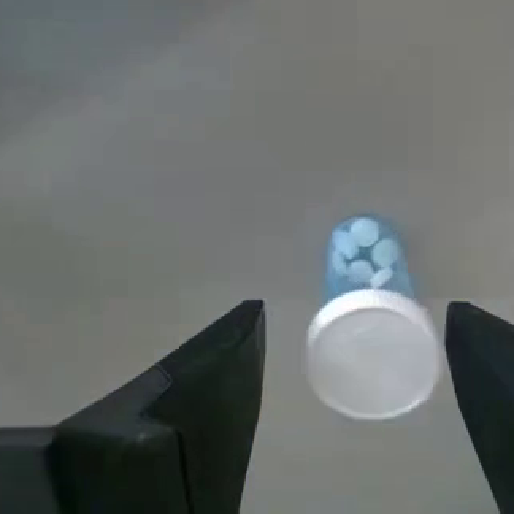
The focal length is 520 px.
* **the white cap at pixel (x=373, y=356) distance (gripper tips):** 1.6 centimeters
